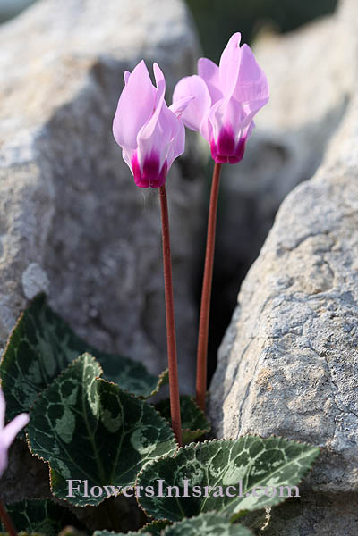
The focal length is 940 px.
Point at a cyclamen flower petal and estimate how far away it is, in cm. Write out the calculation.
Position in the image: (225, 100)
Opposite edges: (215, 161), (235, 33)
Size in the image = √((235 - 215)² + (161 - 33)²) = 130 px
Actual size ≈ 4.2 cm
Depth = focal length · actual size / size in the image = 940 · 4.2 / 130 = 30.4 cm
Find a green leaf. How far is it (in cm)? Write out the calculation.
Position in the image: (225, 473)
Opposite edges: (139, 498), (316, 456)
Size in the image = √((316 - 139)² + (498 - 456)²) = 182 px
Actual size ≈ 5.6 cm
Depth = focal length · actual size / size in the image = 940 · 5.6 / 182 = 28.9 cm
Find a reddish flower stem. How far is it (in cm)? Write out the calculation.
Position in the image: (170, 322)
Opposite edges: (163, 186), (179, 445)
Size in the image = √((179 - 163)² + (445 - 186)²) = 259 px
Actual size ≈ 8.6 cm
Depth = focal length · actual size / size in the image = 940 · 8.6 / 259 = 31.2 cm
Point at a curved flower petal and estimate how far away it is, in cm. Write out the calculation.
Position in the image: (133, 106)
Opposite edges: (123, 146), (142, 60)
Size in the image = √((142 - 123)² + (146 - 60)²) = 88 px
Actual size ≈ 2.7 cm
Depth = focal length · actual size / size in the image = 940 · 2.7 / 88 = 28.8 cm
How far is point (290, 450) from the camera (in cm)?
28.1
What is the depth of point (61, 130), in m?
0.434
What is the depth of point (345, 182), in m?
0.395
